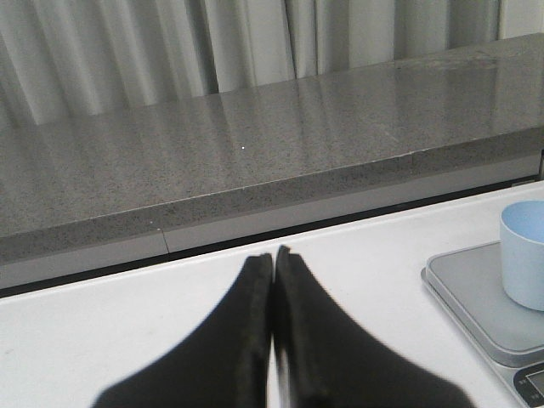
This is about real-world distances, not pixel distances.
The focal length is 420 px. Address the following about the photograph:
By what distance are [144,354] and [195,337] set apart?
0.438 meters

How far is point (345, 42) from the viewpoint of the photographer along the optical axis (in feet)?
3.894

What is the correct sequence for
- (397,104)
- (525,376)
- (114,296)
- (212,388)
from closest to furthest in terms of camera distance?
(212,388) < (525,376) < (114,296) < (397,104)

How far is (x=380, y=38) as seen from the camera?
1.165 metres

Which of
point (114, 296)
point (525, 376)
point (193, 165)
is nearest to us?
point (525, 376)

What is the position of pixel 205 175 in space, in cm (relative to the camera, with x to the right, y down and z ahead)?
(-10.3, -1.5, 63.4)

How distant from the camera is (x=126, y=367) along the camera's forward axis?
0.450 metres

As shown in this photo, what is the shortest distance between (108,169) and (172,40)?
0.504 meters

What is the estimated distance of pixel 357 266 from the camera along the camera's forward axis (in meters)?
0.539

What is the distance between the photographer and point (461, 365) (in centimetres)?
39.1

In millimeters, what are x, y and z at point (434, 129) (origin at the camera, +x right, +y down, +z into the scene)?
(255, -87, 660)

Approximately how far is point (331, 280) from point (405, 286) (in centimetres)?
8.7

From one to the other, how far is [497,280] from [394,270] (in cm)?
12.2

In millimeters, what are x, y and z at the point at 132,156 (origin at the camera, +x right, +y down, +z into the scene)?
(-257, -52, 766)

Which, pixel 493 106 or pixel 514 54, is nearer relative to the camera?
pixel 493 106

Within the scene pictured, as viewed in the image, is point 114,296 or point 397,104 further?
point 397,104

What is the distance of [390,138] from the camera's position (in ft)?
2.149

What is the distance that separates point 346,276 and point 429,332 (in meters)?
0.122

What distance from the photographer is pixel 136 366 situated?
449mm

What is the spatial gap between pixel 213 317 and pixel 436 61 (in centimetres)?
114.3

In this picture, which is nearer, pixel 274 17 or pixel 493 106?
pixel 493 106

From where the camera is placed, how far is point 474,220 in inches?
23.29

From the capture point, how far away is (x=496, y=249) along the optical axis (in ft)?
1.543
